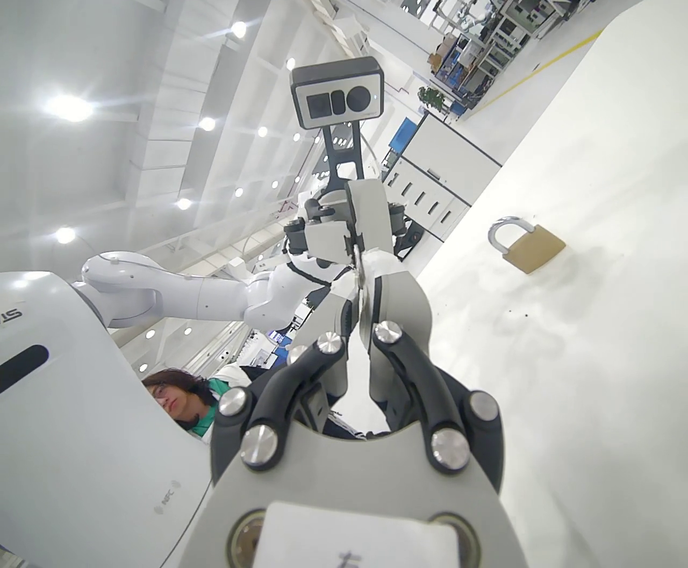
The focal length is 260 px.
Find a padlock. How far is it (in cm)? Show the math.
Location: (529, 245)
Opposite edges: (510, 263), (535, 225)
Apparent span = sqrt((535 - 510)^2 + (263 - 225)^2) = 45 px
Real span ≈ 4.3 cm
Depth = focal length * real span / apparent span = 260 * 4.3 / 45 = 24.8 cm
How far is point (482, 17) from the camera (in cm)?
475.5
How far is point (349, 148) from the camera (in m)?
0.238
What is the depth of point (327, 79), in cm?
18.1
